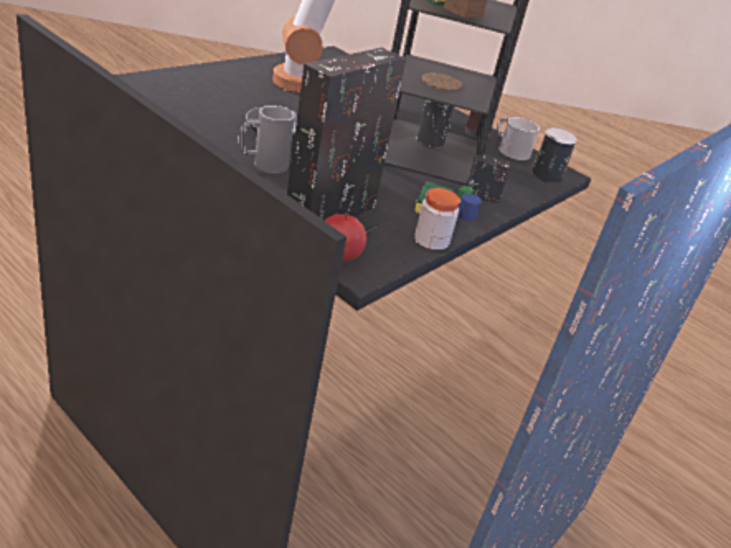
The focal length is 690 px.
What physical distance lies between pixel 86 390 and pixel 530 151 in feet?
4.14

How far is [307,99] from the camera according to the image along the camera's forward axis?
106.9 centimetres

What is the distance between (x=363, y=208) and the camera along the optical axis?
130.4cm

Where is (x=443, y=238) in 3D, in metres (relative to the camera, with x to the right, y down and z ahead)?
(0.141, -0.066, 1.230)

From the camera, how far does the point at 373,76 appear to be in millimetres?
1110

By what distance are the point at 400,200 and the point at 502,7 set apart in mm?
489

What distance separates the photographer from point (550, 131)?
5.021ft

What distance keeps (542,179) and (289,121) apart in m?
0.61

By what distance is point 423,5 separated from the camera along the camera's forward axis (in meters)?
1.32

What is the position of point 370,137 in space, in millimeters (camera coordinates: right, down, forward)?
(10, -240, 1196)

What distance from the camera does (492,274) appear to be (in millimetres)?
2909

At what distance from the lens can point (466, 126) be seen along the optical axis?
1716 millimetres

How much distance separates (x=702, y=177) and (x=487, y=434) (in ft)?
4.66

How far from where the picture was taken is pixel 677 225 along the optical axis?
955 millimetres

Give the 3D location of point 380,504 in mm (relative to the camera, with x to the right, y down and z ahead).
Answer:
(45, 620, 1922)

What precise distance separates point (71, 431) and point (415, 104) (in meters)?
1.28

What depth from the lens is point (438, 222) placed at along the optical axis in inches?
47.53
